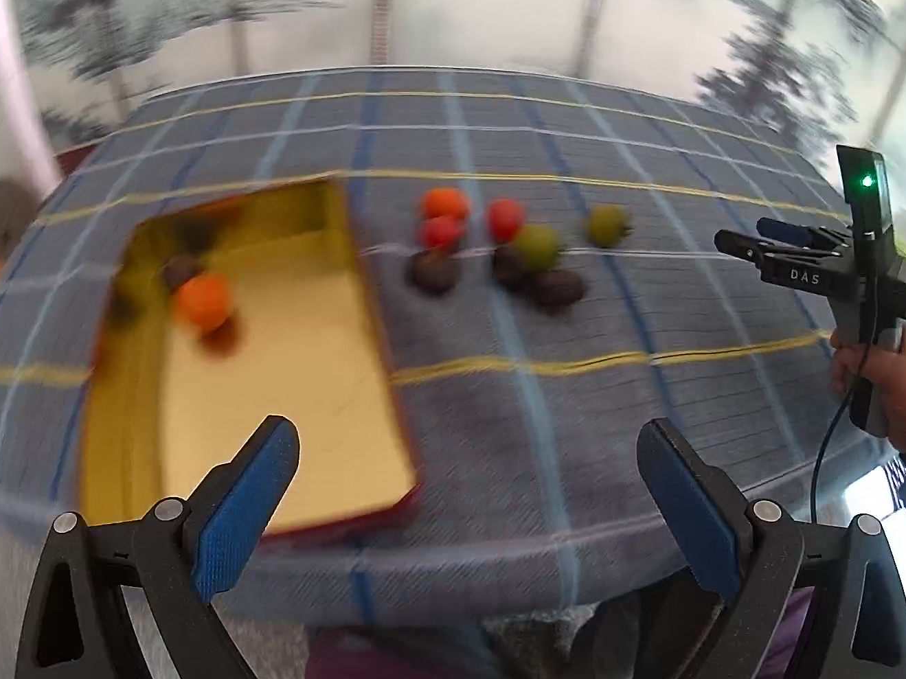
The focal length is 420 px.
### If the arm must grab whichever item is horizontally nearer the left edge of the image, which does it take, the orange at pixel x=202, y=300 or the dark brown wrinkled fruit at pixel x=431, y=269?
the orange

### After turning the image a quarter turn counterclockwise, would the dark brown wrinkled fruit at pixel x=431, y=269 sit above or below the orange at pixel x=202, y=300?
above

